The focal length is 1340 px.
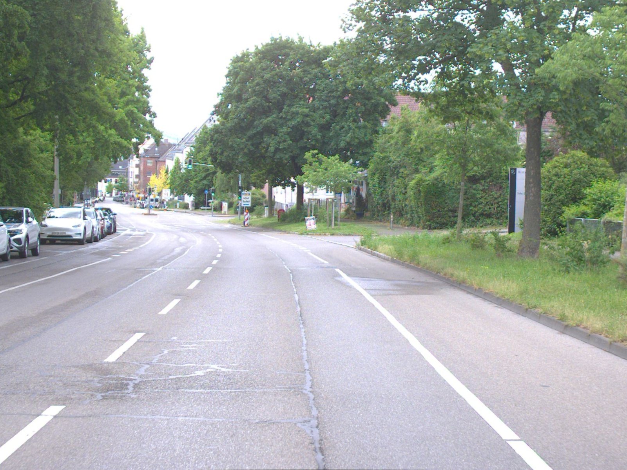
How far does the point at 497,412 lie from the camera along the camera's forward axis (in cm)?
1042

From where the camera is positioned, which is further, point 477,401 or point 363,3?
point 363,3

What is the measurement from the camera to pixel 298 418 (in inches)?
390

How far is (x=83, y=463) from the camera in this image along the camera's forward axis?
8108 mm

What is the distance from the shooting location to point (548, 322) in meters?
18.8

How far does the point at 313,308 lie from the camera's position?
2084 centimetres

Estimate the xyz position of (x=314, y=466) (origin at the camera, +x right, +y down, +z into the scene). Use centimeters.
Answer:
(0, 139, 809)

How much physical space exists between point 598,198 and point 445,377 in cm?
3777

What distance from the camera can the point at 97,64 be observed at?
1770 inches

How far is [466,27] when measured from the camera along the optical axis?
28.5m

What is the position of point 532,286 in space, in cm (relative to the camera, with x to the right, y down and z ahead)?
(373, 88, 2284)

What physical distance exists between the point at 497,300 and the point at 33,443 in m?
15.2

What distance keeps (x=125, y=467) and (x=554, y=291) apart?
14683 millimetres

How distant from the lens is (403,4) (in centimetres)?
3303

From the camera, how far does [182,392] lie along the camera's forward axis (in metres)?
11.3

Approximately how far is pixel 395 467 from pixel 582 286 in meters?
14.0

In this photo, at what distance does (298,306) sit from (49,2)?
23.9 metres

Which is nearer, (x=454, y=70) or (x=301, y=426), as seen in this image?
(x=301, y=426)

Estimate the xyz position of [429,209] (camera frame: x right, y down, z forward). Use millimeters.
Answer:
(6777, -1505, 78647)

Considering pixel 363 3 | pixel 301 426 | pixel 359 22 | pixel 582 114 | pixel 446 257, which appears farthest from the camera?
pixel 446 257

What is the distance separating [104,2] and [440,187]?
3658cm

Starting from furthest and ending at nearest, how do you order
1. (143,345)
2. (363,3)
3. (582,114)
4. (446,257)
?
(446,257) → (363,3) → (582,114) → (143,345)

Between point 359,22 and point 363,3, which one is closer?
point 363,3
